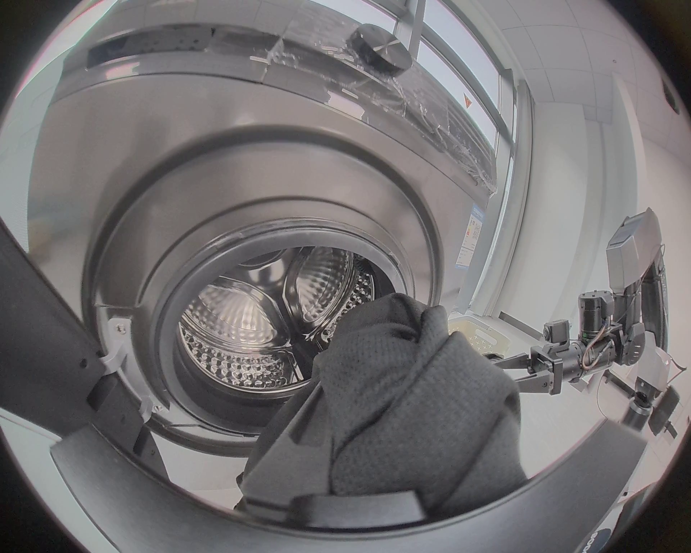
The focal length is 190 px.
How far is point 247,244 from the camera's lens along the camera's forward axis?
0.128m

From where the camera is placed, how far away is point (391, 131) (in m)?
0.139

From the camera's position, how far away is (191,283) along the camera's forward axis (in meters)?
0.115

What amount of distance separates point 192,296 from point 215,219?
0.061 metres

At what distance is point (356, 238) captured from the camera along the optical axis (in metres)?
0.173

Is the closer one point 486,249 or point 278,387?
point 278,387

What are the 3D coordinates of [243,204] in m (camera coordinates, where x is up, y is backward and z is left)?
(0.052, -0.120, 0.073)

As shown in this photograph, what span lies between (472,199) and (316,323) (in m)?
0.498

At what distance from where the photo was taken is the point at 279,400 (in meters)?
0.285

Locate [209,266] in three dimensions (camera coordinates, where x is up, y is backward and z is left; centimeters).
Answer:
(0.7, -11.9, 9.9)

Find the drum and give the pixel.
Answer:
[266, 324]

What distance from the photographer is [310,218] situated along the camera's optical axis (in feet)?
0.484

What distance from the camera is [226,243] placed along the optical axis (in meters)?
0.121

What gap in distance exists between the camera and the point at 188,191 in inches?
3.79

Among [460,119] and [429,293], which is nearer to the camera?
[460,119]

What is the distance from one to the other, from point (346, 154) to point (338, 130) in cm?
2.0

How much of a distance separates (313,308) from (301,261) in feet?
0.476
